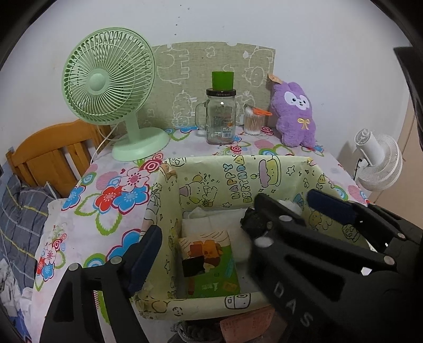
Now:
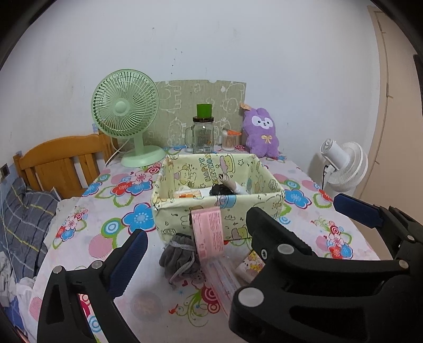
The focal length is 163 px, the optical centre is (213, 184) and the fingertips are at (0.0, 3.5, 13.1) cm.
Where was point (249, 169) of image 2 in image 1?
[301, 180]
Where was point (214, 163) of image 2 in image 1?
[249, 172]
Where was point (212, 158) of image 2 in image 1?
[247, 163]
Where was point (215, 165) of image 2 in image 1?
[251, 174]
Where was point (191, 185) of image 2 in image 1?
[207, 205]
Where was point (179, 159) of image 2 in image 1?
[188, 166]
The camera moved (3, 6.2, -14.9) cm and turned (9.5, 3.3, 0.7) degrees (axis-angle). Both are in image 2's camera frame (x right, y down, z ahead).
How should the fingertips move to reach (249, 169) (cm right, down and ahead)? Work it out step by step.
Match in image 1: (301, 180)
Lens distortion: too large to triangulate
Depth by eye: about 36.2 cm
Right of the camera: about 8.2 cm
Down from the camera: about -3.5 cm
From the fingertips = (right, down, depth) - fingertips = (8.2, -3.5, 36.2) - (0.0, 3.5, 13.1) = (8.2, -7.0, 23.1) cm
Between the fingers? no
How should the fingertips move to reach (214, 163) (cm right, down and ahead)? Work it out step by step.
Match in image 1: (249, 172)
Lens distortion: small
With the camera's turn undone = (249, 172) rotated by (-9.5, -3.3, -0.7) degrees = (239, 199)
Shift in y = 199 - 163 = 36 px
Pixels from centre = 199 - 184 = 15 px
Depth = (focal length * move down - pixels from centre * move ahead) / shift = (163 * 6.2 - 15 * (-14.9)) / 36 = (1010.6 - (-223.5)) / 36 = 1234.1 / 36 = 34.3 cm
Right of the camera = (x - centre x) * depth / focal length = (214 - 213) * 34.3 / 163 = 0.2 cm
Down from the camera = (y - centre y) * depth / focal length = (163 - 184) * 34.3 / 163 = -4.4 cm
From the fingertips = (right, down, depth) - fingertips = (0.2, -4.4, 34.3) - (0.0, 3.5, 13.1) = (0.2, -7.9, 21.2) cm
Between the fingers? no
